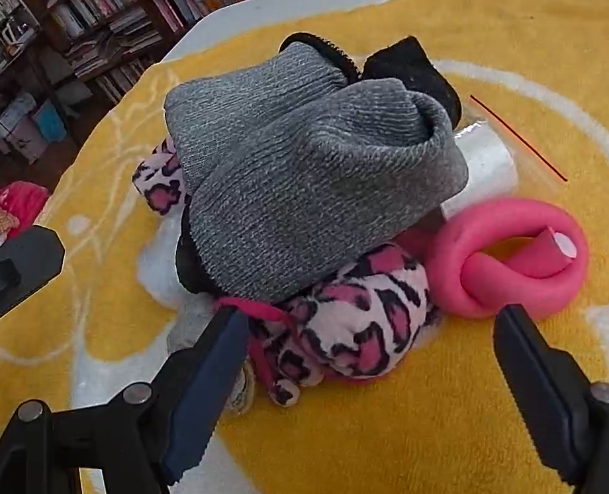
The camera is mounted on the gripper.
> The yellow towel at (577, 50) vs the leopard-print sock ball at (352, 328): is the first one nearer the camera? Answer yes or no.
No
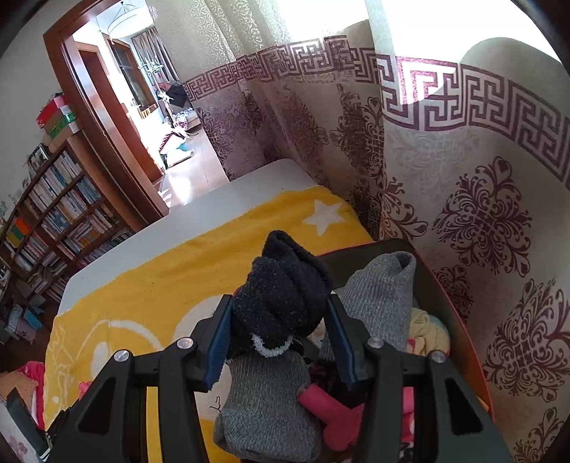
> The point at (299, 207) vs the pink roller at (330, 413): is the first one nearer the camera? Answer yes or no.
No
